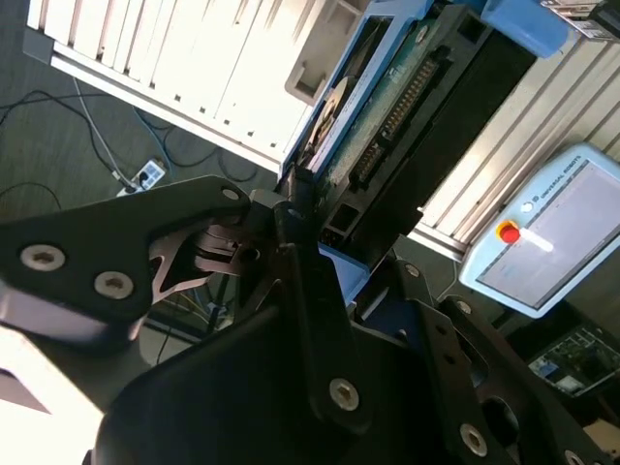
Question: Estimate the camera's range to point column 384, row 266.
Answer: around 13.4 centimetres

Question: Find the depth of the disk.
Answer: around 17.9 centimetres

